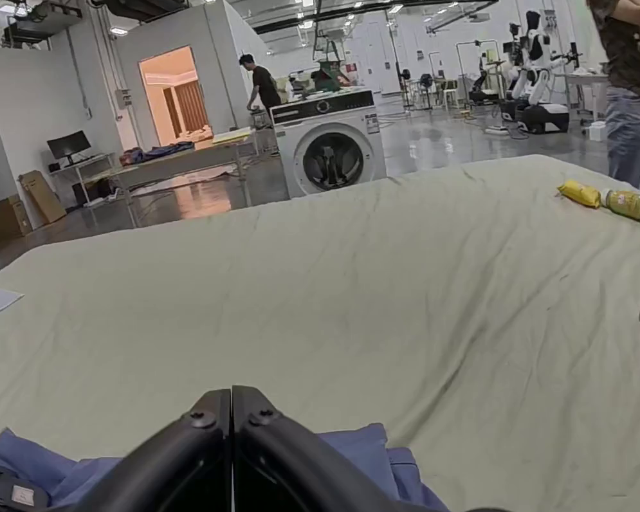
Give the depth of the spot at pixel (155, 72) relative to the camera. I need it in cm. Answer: approx. 612 centimetres
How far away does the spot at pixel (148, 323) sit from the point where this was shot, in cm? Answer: approx. 58 centimetres
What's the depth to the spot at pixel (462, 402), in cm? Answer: approx. 36 centimetres
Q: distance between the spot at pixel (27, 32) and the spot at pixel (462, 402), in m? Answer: approx. 7.22 metres
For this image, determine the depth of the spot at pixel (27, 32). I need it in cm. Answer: approx. 395 centimetres
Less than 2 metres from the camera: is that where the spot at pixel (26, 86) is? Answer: no
